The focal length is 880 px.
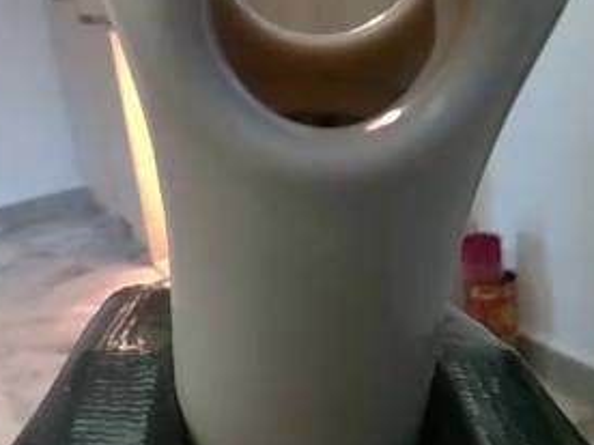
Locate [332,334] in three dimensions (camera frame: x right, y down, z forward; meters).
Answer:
(0.002, 0.008, 0.060)

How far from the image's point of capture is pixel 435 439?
0.237ft

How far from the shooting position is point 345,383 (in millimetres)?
62

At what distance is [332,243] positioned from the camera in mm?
57

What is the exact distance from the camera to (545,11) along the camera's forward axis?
0.210 feet

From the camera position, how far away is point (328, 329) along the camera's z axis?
0.060m

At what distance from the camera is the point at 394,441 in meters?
0.067

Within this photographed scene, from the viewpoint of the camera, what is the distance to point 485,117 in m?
0.061

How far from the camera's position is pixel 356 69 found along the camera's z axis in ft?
0.217

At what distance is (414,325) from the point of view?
0.062m
